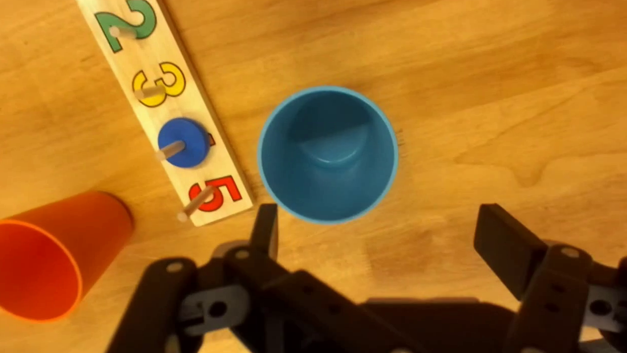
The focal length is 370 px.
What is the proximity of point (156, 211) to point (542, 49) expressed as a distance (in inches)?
12.46

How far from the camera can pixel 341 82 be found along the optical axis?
268 millimetres

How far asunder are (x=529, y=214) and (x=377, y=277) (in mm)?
129

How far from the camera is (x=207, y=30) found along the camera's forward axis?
0.27 m

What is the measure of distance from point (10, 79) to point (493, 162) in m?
0.38

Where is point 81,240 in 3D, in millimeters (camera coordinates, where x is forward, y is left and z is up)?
(253, 159, -44)

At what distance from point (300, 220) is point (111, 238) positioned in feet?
0.48

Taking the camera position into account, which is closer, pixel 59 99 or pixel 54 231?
pixel 54 231

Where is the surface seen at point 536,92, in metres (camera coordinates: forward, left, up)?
(0.258, -0.155, 0.059)

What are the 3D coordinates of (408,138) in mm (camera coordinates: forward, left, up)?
(276, -71, 28)

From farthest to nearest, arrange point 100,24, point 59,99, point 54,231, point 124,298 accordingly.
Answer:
point 124,298
point 59,99
point 100,24
point 54,231

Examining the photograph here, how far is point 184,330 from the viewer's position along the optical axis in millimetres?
87

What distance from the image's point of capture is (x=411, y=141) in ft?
0.91

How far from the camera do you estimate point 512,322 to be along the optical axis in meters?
0.08

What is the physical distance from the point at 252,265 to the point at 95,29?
0.24 metres

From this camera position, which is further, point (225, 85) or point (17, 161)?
point (17, 161)

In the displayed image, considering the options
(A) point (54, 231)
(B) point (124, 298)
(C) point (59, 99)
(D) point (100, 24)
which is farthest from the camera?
(B) point (124, 298)

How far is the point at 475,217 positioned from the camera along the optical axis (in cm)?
29.0

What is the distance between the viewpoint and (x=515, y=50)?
0.825ft

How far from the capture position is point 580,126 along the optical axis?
26.2 centimetres

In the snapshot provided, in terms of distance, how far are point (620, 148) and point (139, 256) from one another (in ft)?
1.28

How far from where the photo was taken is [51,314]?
0.26 meters
